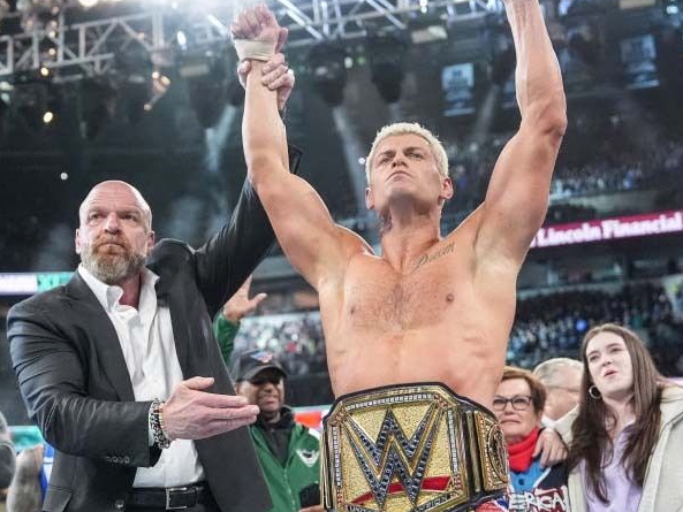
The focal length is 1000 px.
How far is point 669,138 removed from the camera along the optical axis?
17953 millimetres

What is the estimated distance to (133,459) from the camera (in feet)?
6.54

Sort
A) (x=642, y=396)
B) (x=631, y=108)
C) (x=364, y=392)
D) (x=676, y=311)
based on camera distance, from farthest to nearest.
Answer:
(x=631, y=108), (x=676, y=311), (x=642, y=396), (x=364, y=392)

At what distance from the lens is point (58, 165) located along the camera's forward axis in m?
17.7

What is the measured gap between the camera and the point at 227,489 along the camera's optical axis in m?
2.23

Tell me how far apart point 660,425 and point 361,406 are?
4.05 feet

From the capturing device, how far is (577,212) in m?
16.6

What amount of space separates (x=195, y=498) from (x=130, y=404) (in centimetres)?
32

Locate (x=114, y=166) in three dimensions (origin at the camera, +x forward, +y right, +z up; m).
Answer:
(17.81, -4.08, 1.62)

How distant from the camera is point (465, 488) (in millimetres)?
1868

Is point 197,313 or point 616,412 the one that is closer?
point 197,313

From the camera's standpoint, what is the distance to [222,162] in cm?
1718

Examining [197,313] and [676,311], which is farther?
[676,311]

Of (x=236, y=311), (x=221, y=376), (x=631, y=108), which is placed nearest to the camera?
(x=221, y=376)

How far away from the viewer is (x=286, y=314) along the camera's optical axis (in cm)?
1744

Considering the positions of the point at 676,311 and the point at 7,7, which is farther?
the point at 676,311

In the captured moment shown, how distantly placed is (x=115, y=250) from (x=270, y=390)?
1463 mm

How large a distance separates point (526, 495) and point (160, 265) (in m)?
1.39

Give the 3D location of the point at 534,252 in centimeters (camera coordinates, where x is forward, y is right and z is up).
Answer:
(1698, 322, 6)

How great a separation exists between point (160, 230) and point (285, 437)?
14.1 metres

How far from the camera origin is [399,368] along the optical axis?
78.5 inches

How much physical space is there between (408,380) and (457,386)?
0.10 m

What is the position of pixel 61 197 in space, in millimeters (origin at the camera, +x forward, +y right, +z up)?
(17246, -4895, 1029)
